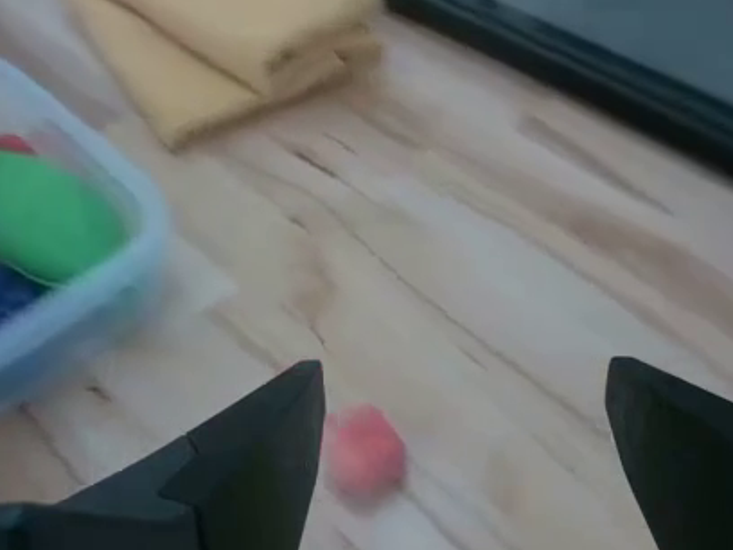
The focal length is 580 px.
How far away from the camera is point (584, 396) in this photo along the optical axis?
0.234m

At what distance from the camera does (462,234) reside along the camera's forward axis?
29.0 cm

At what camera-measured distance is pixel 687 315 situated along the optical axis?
254 millimetres

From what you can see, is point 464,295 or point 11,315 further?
point 464,295

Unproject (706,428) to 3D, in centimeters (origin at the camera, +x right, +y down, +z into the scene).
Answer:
(4.4, 2.0, 7.2)

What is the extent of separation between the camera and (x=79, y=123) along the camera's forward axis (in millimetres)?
270

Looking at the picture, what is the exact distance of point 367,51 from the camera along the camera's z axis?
37.1 cm

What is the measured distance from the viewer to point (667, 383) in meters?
0.088

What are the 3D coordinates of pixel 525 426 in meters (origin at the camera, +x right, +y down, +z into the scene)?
(0.063, 0.060, 0.227)

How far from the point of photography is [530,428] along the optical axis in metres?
0.227

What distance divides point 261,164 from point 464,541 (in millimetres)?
218

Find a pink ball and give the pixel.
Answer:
(365, 452)

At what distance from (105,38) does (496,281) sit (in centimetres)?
29.5

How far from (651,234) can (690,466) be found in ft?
0.774

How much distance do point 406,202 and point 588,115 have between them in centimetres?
13.1

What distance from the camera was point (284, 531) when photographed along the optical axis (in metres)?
0.084

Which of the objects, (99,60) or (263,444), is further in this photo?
(99,60)

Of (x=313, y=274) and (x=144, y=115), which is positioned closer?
(x=313, y=274)
